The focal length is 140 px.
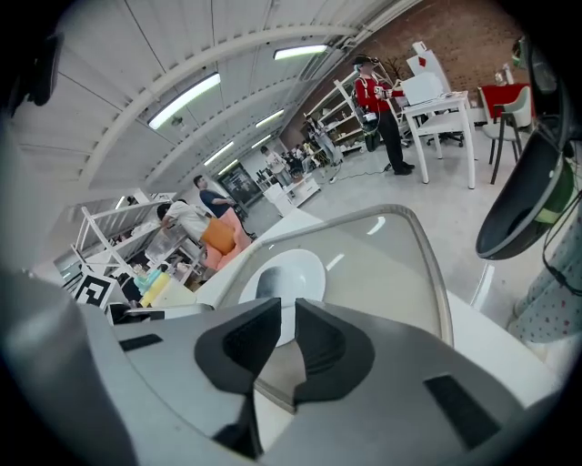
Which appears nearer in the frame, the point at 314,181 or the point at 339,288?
the point at 339,288

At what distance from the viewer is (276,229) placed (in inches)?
12.93

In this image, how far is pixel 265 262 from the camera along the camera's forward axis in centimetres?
26.9

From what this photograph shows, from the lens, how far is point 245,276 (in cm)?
28.1

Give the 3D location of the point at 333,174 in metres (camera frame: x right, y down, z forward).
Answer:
(0.901, -1.231, 2.811)

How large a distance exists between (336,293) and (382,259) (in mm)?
61

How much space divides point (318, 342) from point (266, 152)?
3.205m

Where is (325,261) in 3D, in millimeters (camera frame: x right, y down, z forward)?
(44, 41, 178)

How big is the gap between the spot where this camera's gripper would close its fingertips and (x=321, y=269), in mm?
79

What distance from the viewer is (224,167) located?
14.650 ft

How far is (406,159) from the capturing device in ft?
5.039

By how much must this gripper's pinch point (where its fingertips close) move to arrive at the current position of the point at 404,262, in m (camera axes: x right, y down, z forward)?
(0.118, -0.021, 0.006)

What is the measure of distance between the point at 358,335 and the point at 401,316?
0.233 ft

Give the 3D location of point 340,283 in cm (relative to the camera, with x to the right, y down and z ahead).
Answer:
(5.4, 5.9, 14.4)

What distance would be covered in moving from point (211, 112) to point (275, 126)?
8.950 ft

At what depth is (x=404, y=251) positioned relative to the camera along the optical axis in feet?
0.390

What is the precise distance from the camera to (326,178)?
113.55 inches

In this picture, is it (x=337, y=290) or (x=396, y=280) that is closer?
(x=396, y=280)

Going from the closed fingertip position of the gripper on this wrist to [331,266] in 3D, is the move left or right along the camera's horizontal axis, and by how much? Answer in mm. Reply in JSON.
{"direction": "right", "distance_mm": 57}

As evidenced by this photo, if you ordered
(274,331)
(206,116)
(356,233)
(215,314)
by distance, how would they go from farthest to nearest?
(206,116) > (356,233) > (274,331) > (215,314)

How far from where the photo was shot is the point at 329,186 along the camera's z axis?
2.451m

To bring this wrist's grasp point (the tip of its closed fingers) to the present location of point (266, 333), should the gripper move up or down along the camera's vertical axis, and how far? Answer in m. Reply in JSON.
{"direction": "down", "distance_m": 0.021}

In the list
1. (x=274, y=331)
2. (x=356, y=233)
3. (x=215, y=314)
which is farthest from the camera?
(x=356, y=233)

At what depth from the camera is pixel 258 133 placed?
451.8 centimetres

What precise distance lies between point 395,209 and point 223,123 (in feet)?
14.889

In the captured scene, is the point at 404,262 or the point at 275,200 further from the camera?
the point at 275,200

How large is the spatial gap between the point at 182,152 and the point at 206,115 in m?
1.214
